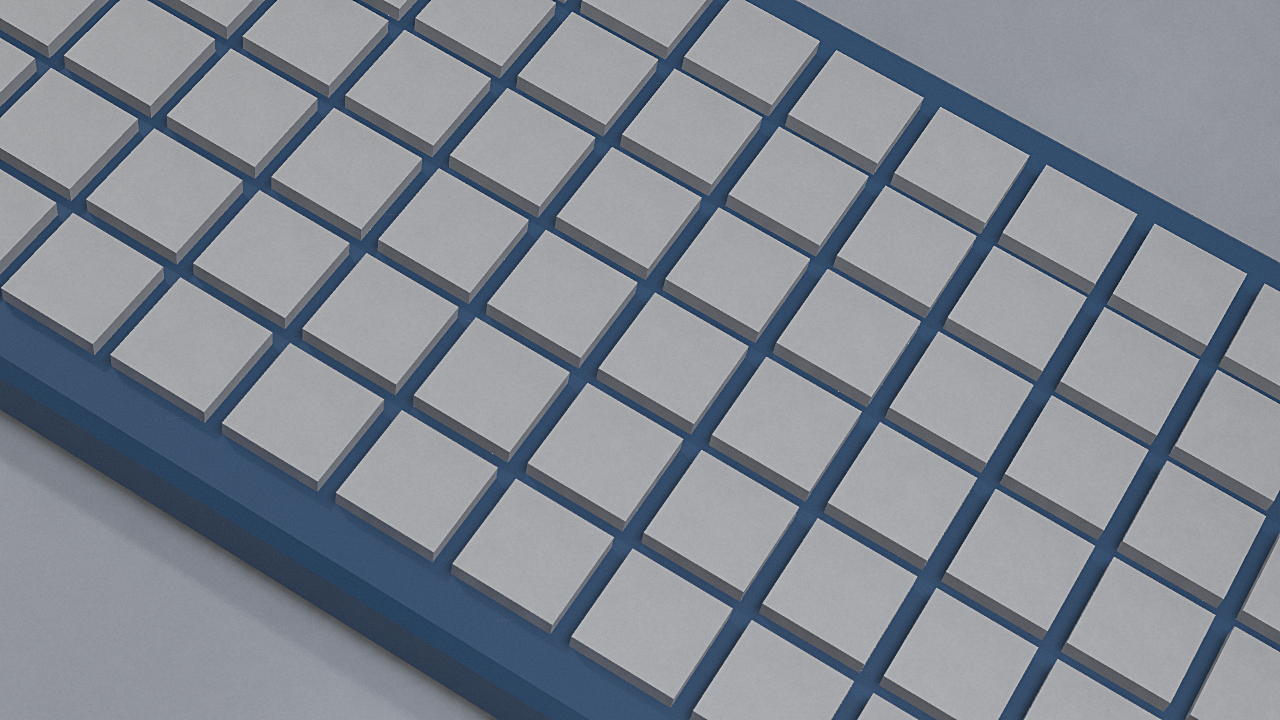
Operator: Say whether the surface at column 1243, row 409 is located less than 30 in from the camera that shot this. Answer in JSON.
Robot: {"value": true}
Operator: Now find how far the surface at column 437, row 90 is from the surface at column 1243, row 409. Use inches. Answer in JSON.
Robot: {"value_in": 5.1}
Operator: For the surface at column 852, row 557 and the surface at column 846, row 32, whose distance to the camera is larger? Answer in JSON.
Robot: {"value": "surface at column 846, row 32"}
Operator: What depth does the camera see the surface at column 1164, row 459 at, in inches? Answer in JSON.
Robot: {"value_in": 13.4}
